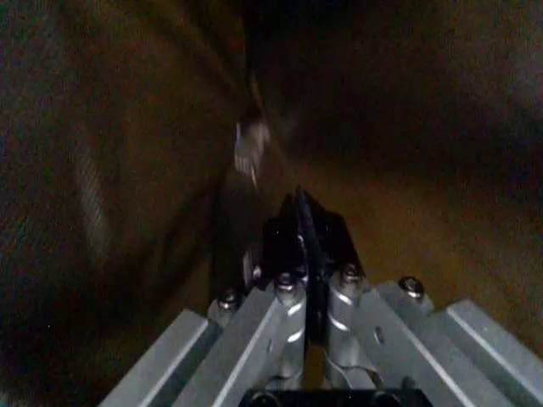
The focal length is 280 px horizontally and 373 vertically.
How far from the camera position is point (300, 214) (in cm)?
12.5

